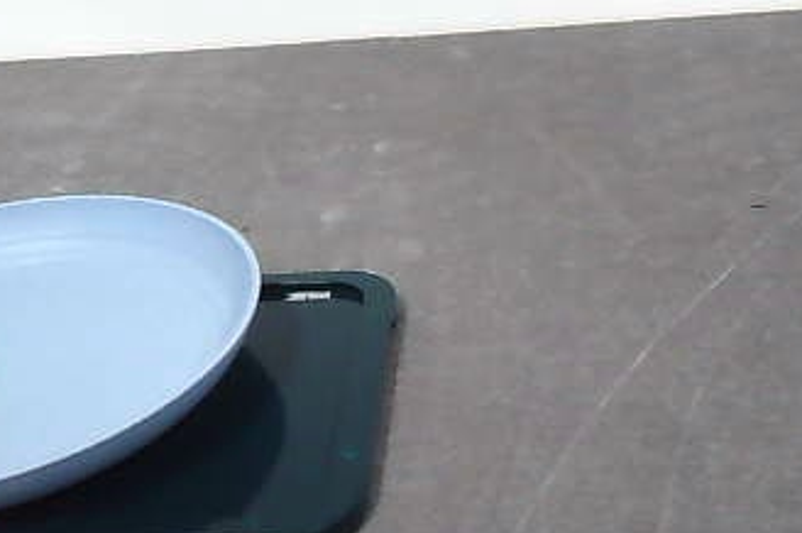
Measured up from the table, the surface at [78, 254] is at 0.018 metres.
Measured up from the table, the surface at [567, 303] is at 0.000 metres.
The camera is 0.215 metres above the table.
